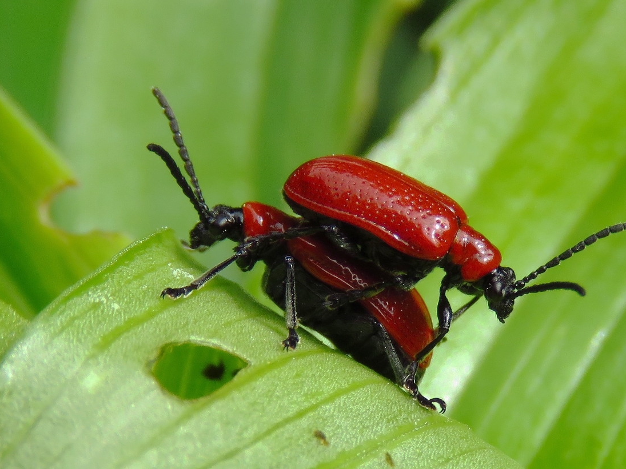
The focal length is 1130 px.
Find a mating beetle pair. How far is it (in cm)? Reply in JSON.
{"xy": [359, 256], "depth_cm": 4.1}
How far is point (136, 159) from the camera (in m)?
0.051
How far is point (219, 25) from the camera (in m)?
0.052
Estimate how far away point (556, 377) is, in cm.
3.8
